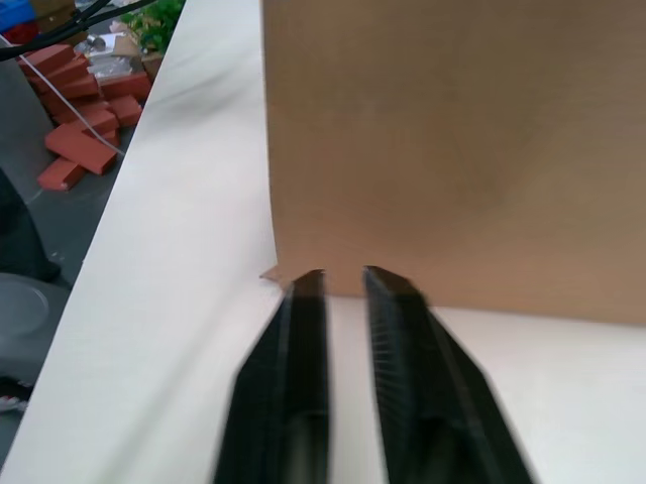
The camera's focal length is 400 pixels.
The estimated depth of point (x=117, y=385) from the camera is 15 cm.
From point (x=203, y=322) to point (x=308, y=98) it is 11 cm.
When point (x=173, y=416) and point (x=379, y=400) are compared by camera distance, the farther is point (x=173, y=416).
